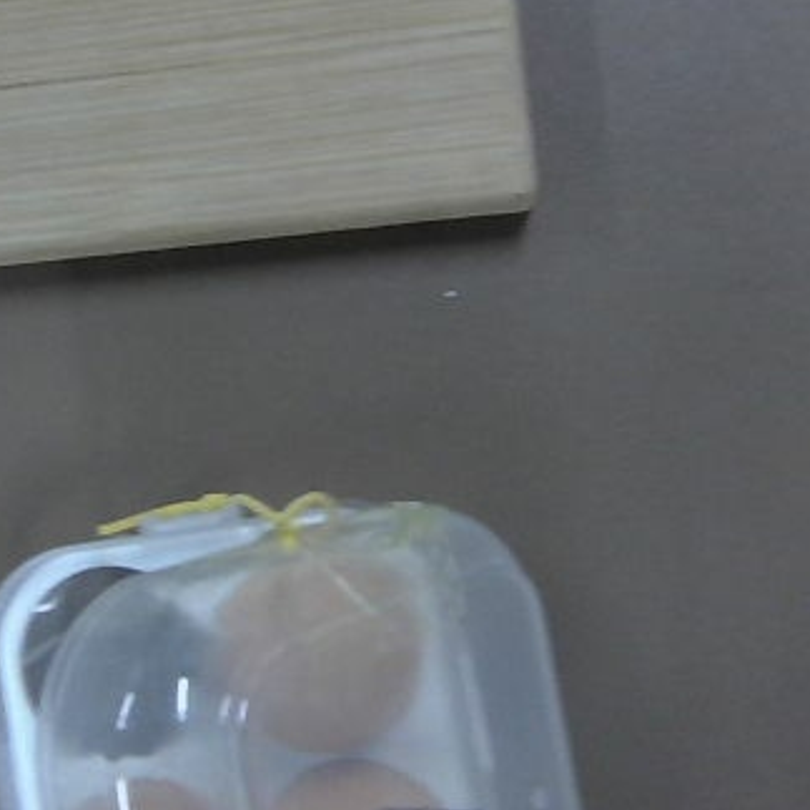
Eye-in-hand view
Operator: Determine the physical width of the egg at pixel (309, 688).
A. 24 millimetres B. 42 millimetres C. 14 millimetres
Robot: B
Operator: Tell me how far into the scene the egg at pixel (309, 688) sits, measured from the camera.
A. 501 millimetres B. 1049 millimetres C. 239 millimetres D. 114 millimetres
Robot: C
